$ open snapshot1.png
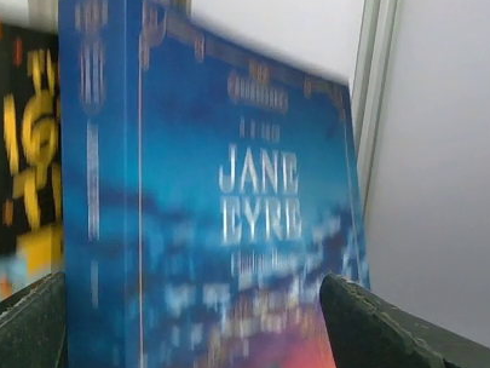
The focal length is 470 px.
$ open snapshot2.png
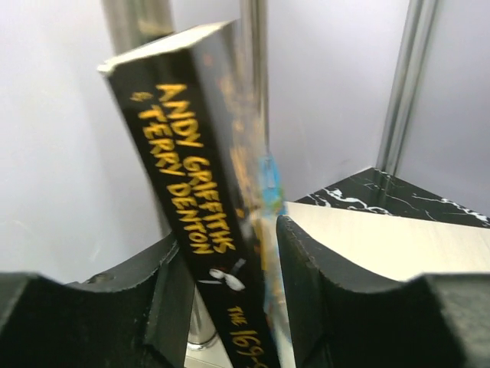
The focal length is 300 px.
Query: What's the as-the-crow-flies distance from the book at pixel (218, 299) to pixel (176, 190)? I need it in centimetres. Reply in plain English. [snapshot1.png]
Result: The straight-line distance between the book at pixel (218, 299) and pixel (176, 190) is 4.2 centimeters.
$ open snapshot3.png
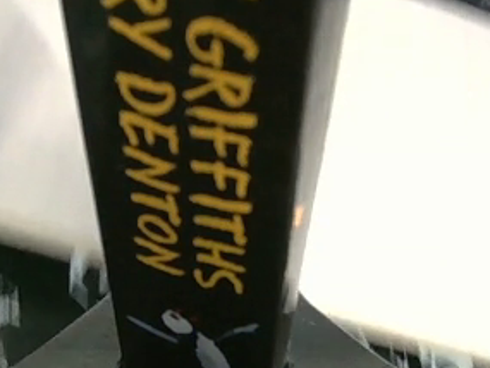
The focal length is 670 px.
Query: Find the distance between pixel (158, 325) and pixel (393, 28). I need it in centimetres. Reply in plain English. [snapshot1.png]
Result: From pixel (158, 325) to pixel (393, 28) it is 50.9 centimeters.
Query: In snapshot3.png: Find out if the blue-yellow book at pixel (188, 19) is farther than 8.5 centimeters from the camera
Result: no
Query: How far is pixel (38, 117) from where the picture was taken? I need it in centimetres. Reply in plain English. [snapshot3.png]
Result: Pixel (38, 117) lies at roughly 27.7 centimeters from the camera.
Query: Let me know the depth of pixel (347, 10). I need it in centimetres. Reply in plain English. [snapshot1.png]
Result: The depth at pixel (347, 10) is 54.0 centimeters.
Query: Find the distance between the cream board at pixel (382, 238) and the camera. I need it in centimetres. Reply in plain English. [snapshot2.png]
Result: The cream board at pixel (382, 238) appears at a camera distance of 28.7 centimeters.
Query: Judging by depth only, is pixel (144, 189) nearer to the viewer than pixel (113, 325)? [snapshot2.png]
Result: no
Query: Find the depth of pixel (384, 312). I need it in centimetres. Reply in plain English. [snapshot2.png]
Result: The depth of pixel (384, 312) is 4.7 centimeters.
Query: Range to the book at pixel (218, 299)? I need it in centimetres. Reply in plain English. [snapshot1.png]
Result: The estimated depth of the book at pixel (218, 299) from the camera is 16.1 centimeters.
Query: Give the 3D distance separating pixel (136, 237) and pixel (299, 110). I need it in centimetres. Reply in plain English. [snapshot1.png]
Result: Pixel (136, 237) and pixel (299, 110) are 10.5 centimeters apart.
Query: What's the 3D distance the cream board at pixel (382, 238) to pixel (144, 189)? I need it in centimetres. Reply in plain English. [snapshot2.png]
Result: Taking depth into account, the cream board at pixel (382, 238) and pixel (144, 189) are 24.7 centimeters apart.
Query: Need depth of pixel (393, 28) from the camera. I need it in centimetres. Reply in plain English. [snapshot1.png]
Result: Pixel (393, 28) has a depth from the camera of 55.8 centimeters.
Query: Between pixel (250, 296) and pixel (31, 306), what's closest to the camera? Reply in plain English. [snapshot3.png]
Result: When pixel (250, 296) and pixel (31, 306) are compared by distance to the camera, the closer is pixel (250, 296).
